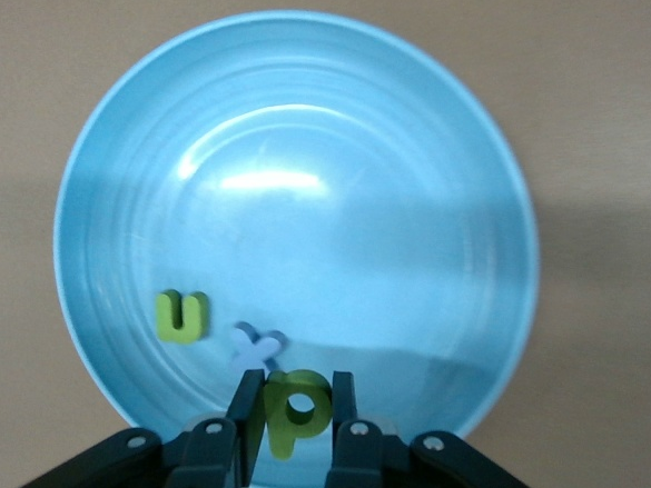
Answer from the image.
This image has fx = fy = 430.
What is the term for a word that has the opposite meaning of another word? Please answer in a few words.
An antonym.
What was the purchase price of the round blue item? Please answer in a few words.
The photo cannot tell.
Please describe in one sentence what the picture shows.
A black gripper holds a green letter P above a round blue plate on which a green letter U and a pale blue letter X lie, all against a plain brown surface.
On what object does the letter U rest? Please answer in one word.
Plate
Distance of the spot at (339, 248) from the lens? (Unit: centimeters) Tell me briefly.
Roughly 19.2 cm.
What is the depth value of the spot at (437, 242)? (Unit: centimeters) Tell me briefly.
Around 18.3 cm.
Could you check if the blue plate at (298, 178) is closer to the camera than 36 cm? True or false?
true
